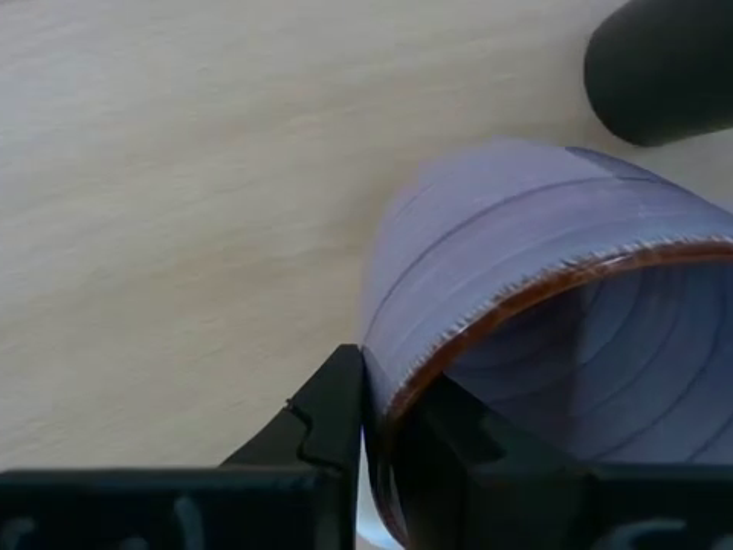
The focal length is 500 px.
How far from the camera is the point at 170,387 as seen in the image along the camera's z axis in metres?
0.18

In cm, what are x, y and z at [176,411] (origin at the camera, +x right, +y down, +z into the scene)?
(-7.0, 5.0, 17.6)

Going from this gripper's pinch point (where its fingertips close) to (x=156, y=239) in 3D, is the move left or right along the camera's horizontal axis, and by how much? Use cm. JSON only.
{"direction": "left", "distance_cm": 7.7}

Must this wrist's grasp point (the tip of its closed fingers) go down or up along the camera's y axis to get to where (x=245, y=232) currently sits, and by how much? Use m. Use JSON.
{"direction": "up", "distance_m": 0.036}

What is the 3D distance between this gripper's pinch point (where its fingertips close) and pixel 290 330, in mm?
83

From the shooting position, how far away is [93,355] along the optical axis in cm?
16.9

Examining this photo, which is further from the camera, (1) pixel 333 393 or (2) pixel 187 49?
(2) pixel 187 49

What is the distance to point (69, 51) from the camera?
16.6cm

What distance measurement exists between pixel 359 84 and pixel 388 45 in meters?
0.02

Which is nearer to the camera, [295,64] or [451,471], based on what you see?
[451,471]

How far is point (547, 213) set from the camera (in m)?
0.09

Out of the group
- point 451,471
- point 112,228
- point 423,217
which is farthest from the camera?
point 112,228

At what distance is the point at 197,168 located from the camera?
0.18 meters

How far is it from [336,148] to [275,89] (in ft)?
0.10

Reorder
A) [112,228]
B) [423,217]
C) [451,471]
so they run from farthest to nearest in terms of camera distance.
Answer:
1. [112,228]
2. [423,217]
3. [451,471]

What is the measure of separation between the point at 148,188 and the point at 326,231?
67 mm

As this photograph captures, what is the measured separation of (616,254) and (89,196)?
0.542 ft

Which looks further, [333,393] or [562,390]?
[562,390]

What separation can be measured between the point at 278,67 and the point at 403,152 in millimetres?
58

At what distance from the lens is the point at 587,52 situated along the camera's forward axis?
0.22 m

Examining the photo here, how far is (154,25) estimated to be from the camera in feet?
0.57

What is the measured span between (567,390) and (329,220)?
10.2 cm

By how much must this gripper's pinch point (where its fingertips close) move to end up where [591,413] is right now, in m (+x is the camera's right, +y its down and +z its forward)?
(0.056, 0.015, 0.019)

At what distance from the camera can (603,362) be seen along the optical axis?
0.13 metres

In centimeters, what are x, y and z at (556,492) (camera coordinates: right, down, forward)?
(1.5, 1.7, 3.9)

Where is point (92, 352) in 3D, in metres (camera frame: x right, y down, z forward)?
(-0.098, 0.028, 0.168)

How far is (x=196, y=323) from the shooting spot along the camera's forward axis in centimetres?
17.8
